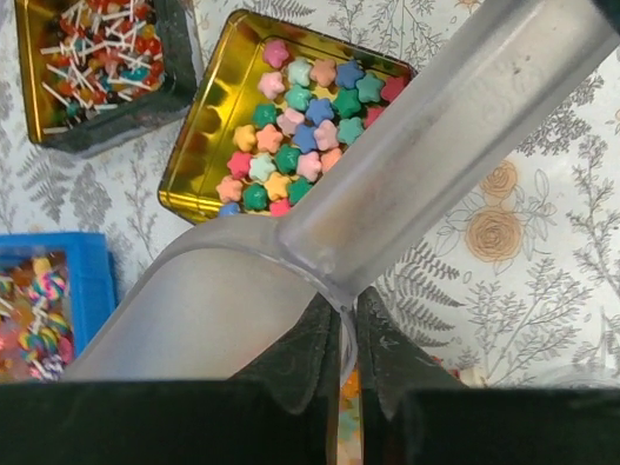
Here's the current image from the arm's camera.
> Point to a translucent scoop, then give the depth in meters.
(x=211, y=311), 0.120 metres
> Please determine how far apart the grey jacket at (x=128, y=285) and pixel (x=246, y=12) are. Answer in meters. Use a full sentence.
I can't tell, because I don't see any grey jacket.
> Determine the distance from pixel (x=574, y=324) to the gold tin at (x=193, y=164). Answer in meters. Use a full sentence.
In the real scene, pixel (x=574, y=324) and the gold tin at (x=193, y=164) are separated by 0.319 metres, point to point.
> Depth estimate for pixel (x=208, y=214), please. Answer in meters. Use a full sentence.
The distance from the camera to pixel (x=208, y=214) comes out to 0.442 metres.
